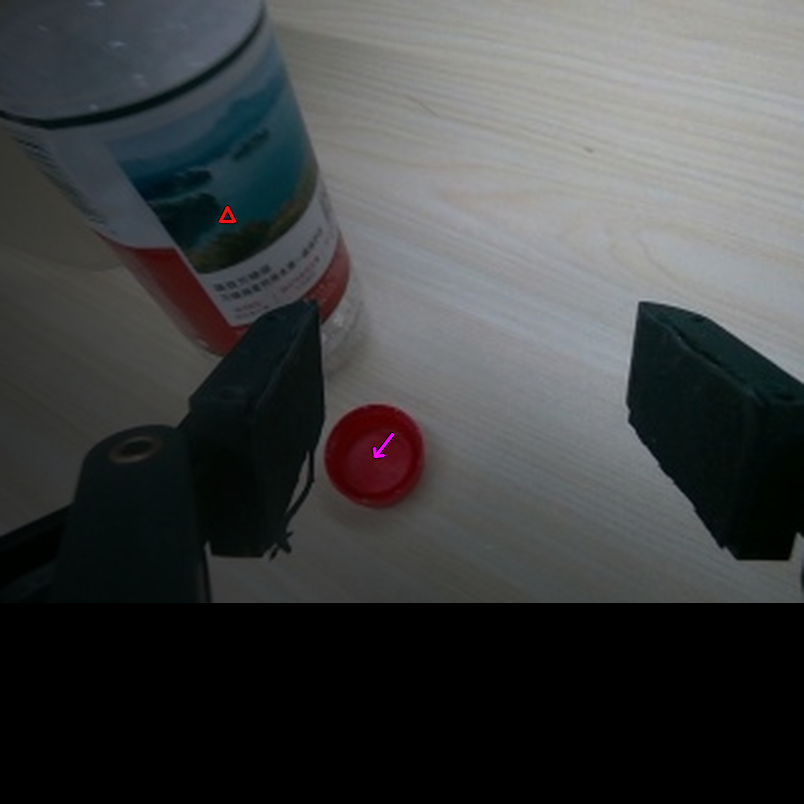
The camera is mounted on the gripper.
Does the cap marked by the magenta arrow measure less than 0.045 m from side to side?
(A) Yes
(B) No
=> (A)
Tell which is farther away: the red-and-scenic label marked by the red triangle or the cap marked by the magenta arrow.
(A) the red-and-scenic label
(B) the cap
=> (B)
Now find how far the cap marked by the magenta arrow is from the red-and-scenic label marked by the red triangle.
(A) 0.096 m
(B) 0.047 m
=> (A)
